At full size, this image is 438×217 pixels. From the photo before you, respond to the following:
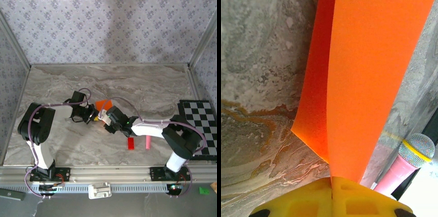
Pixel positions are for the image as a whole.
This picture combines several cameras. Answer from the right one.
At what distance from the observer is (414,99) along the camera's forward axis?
0.24m

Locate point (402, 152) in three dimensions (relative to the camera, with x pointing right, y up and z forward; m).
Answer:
(0.119, -0.073, 0.325)

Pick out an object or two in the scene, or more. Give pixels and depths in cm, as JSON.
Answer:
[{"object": "paper", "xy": [366, 82], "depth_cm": 9.5}, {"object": "microphone", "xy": [402, 163], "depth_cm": 32.4}]

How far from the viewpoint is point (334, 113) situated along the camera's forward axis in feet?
0.28

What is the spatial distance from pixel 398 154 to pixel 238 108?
1.042 feet

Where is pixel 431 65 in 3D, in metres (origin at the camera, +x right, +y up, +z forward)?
(0.113, 0.047, 0.223)

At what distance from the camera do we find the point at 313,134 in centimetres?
8.5

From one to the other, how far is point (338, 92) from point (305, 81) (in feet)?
0.05

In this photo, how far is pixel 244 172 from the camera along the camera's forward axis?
7.9 cm

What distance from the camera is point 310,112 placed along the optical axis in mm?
81

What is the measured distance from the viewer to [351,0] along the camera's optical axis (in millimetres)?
69

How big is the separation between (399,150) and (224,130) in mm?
317

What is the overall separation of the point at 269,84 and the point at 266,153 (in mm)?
32

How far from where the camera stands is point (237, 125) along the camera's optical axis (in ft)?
0.21

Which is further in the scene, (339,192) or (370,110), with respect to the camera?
(370,110)

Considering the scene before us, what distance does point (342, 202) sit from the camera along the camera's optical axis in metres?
0.07

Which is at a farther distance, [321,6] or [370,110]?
[370,110]
